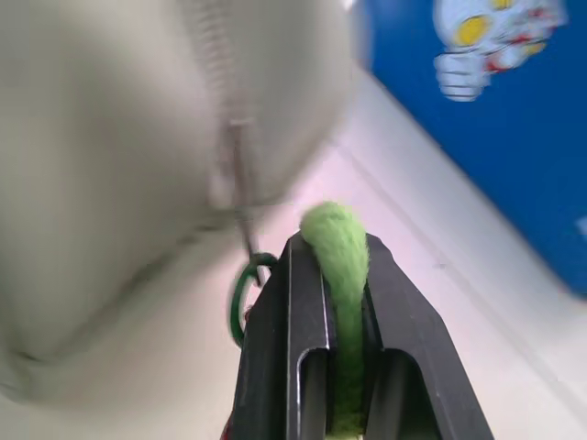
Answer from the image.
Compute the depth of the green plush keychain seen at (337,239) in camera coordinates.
7.0 cm.
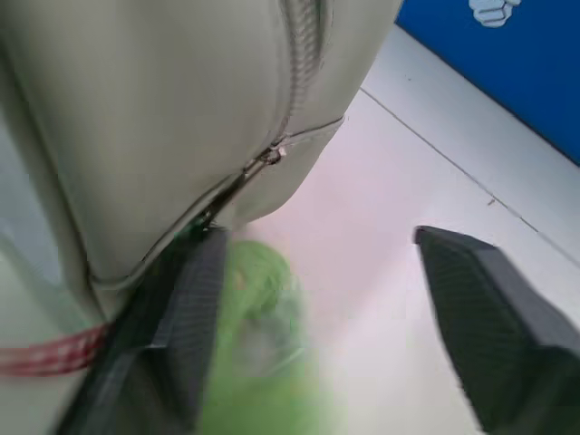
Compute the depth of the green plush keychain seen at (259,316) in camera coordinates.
14.3 cm.
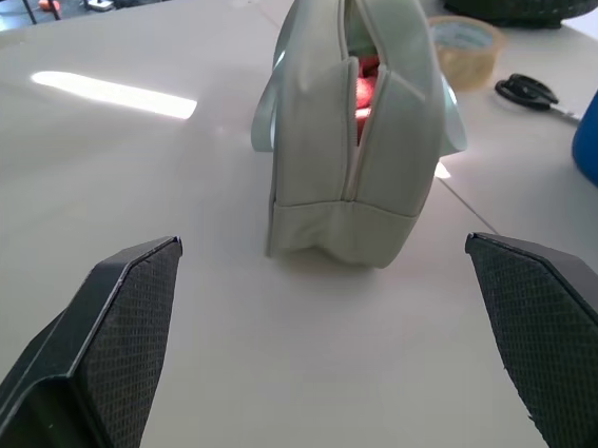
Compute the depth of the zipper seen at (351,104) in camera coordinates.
23.2 cm.
